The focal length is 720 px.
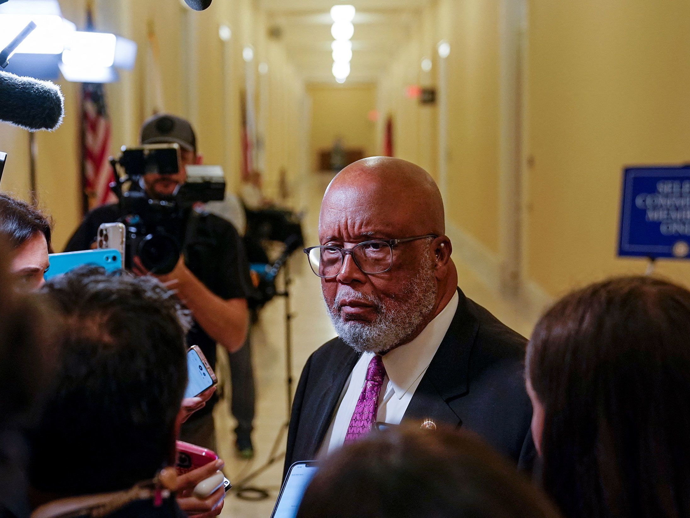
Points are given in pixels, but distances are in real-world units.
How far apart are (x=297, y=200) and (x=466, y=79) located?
10.5 m

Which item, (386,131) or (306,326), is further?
(386,131)

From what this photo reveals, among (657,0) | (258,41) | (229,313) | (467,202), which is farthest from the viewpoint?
(258,41)

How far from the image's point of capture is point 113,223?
1.88 meters

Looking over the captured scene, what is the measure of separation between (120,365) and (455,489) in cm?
43

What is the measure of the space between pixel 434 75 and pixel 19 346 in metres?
14.0

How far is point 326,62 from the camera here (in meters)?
24.3

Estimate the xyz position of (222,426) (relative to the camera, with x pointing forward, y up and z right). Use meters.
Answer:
(4.30, -1.00, -0.73)

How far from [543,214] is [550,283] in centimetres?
70

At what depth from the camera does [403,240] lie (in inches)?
60.6

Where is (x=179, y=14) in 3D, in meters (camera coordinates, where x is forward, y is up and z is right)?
(7.74, 2.64, -1.78)

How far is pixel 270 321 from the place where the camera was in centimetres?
709

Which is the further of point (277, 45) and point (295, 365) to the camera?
point (277, 45)

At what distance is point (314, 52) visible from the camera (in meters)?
21.7

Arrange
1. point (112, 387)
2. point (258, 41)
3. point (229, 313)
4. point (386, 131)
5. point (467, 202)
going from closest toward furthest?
point (112, 387) < point (229, 313) < point (467, 202) < point (258, 41) < point (386, 131)

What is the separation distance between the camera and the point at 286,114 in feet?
70.9

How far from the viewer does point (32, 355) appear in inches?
24.8

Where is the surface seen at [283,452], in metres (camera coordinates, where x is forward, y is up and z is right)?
(3.86, -1.04, -0.33)

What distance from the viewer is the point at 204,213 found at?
2619 mm

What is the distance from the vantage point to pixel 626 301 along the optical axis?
89 centimetres

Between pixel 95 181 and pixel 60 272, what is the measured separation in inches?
130

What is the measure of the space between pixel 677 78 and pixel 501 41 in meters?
4.44
